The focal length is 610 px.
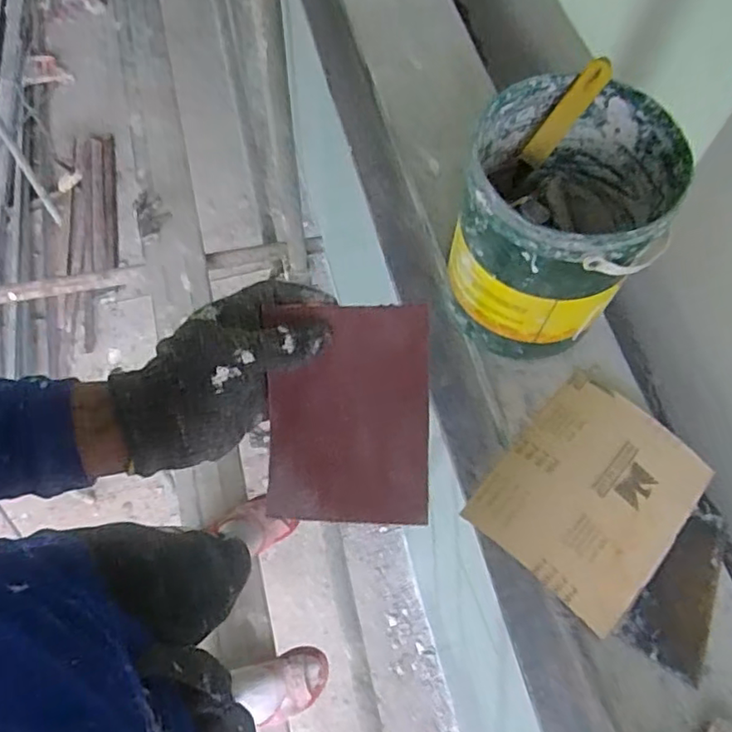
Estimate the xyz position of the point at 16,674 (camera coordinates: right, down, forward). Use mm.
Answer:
(-161, 142, 283)

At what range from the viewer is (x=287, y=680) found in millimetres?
1188

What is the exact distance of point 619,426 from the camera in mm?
600

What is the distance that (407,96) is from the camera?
0.803 metres

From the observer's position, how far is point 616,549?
0.552 metres

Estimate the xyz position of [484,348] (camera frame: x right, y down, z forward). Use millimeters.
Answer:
(122, -18, 637)

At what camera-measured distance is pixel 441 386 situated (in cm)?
92.6

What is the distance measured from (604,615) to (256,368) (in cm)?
38.1

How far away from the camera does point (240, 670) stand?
121.0cm

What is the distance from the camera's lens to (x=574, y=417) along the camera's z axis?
60.8cm

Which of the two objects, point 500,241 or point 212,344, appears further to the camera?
point 500,241

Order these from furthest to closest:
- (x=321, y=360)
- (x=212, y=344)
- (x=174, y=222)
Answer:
(x=174, y=222) → (x=321, y=360) → (x=212, y=344)

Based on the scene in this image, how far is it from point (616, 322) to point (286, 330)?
20.88 inches

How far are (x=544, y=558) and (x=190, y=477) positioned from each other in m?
0.990

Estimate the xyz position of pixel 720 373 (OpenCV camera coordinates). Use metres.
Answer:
(0.429, 0.009, 0.744)

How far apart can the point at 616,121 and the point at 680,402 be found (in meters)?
0.373

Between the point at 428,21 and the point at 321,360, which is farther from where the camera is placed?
the point at 428,21

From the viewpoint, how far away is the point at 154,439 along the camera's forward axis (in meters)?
0.366

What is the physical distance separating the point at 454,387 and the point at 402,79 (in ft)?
1.417

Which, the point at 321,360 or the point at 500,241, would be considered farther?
the point at 500,241

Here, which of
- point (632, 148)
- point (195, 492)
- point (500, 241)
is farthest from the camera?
point (195, 492)

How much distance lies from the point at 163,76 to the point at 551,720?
1.967 meters

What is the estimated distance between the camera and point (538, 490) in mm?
572
